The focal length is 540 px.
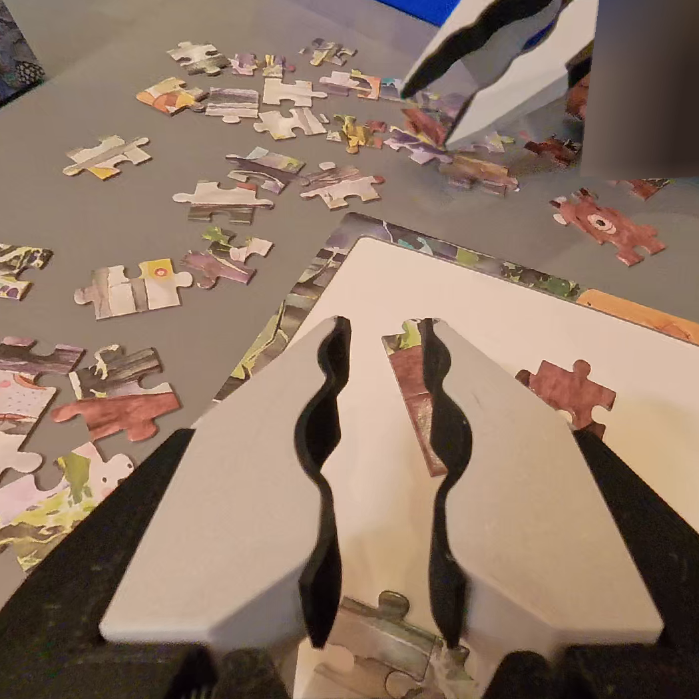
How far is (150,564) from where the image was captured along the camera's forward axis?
72 mm

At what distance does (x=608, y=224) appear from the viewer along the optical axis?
302 mm

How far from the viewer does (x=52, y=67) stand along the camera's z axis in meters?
0.369

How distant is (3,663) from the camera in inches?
2.43

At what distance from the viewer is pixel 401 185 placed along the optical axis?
1.028 feet

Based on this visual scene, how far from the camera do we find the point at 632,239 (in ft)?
0.963

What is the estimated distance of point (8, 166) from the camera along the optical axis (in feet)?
0.985

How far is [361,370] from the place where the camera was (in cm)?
22.5

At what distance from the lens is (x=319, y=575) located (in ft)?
0.232
